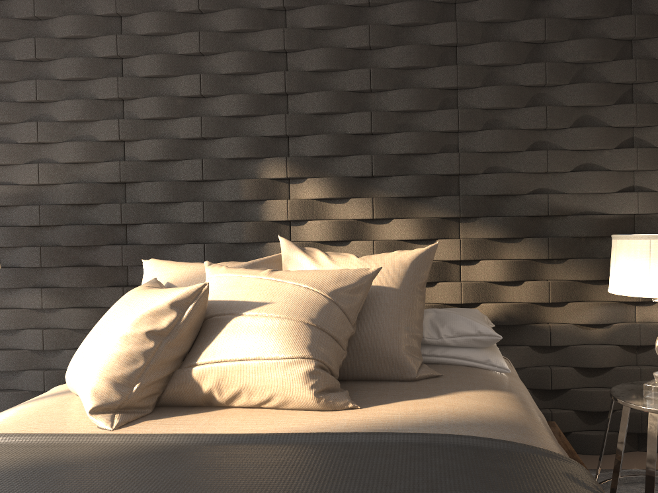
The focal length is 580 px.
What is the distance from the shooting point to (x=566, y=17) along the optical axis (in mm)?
2539

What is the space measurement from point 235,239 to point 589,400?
5.88ft

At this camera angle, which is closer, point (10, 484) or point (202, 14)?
point (10, 484)

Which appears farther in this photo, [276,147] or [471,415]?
[276,147]

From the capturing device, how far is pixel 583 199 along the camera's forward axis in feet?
8.39

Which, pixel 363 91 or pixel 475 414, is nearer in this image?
pixel 475 414

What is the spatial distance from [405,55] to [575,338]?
1.51m

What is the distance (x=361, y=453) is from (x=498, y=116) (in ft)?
6.04

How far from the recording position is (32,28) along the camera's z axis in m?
2.98

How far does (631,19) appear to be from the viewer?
2.48 meters

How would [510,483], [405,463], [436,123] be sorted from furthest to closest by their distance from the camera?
1. [436,123]
2. [405,463]
3. [510,483]

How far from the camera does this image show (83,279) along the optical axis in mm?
2913

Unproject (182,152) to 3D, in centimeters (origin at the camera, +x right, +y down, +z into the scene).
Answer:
(-69, -45, 284)

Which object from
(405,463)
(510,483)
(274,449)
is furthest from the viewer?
(274,449)

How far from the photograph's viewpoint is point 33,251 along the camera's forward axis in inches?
117

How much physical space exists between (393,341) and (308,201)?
100cm

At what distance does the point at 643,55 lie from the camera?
250cm

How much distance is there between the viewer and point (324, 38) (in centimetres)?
274

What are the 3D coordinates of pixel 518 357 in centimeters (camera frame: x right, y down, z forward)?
(87, 51, 259)

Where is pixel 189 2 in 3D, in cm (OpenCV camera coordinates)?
(-65, -115, 281)

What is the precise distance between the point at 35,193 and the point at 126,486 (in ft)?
7.15

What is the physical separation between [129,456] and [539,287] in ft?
6.14

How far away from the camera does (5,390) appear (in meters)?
3.03
